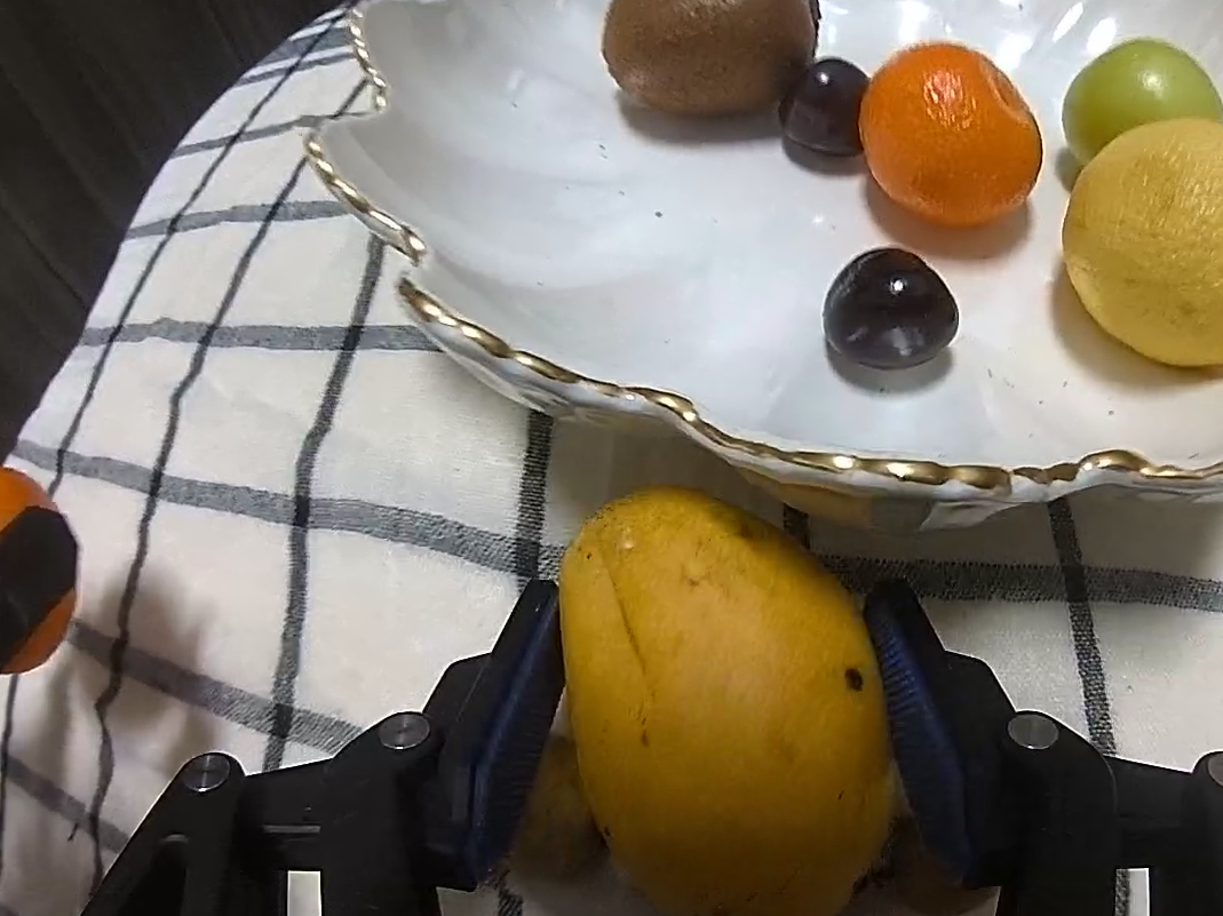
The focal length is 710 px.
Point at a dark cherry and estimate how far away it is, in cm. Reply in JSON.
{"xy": [891, 312], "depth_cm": 13.5}
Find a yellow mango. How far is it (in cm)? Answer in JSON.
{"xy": [720, 663], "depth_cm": 9.1}
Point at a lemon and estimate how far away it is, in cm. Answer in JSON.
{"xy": [1184, 235], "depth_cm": 10.6}
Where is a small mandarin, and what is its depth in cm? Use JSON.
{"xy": [948, 132], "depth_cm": 14.4}
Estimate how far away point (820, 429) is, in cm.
14.0
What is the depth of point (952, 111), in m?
0.143
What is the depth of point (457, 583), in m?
0.141
